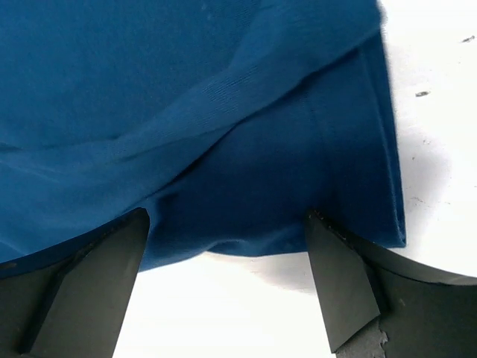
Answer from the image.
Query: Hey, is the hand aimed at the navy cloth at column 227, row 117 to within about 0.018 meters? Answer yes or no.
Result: No
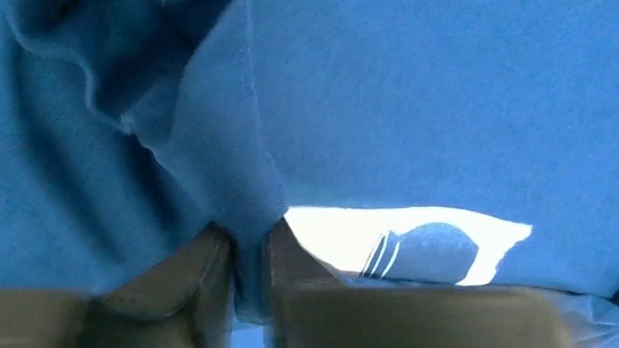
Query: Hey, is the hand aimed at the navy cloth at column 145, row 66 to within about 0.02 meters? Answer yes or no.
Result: No
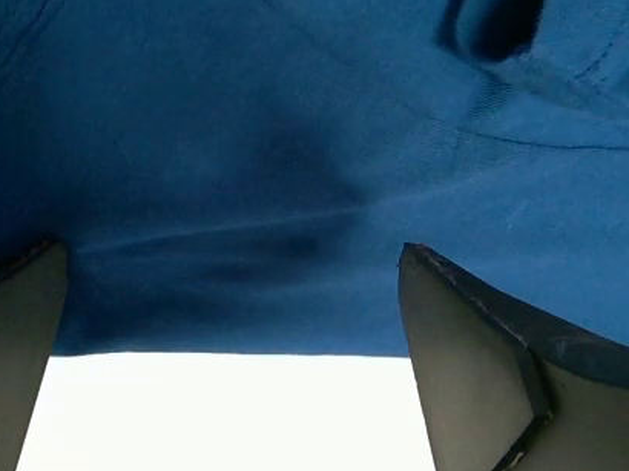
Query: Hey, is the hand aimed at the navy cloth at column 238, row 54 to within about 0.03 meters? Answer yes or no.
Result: No
